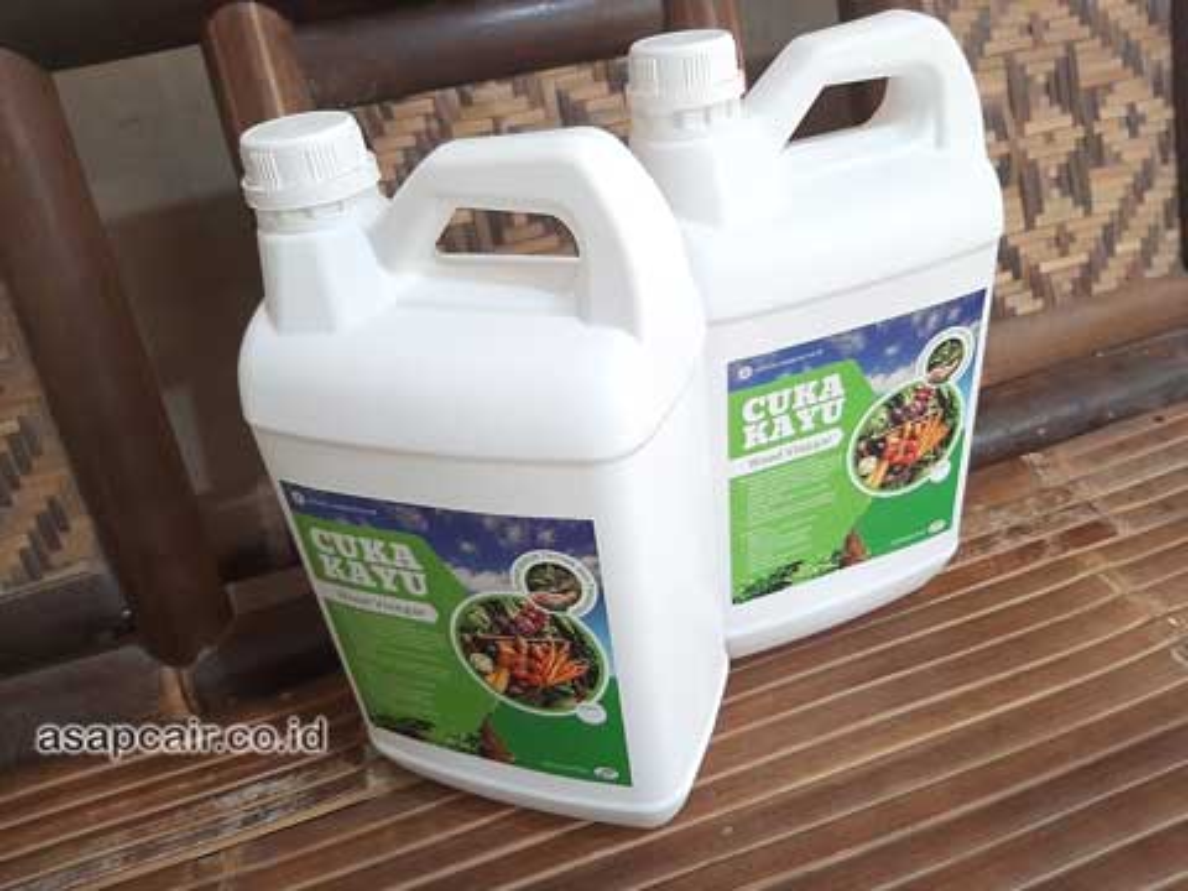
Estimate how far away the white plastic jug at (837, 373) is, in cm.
52.7
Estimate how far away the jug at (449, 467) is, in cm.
43.6
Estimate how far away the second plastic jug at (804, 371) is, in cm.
52.7
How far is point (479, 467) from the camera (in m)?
0.37
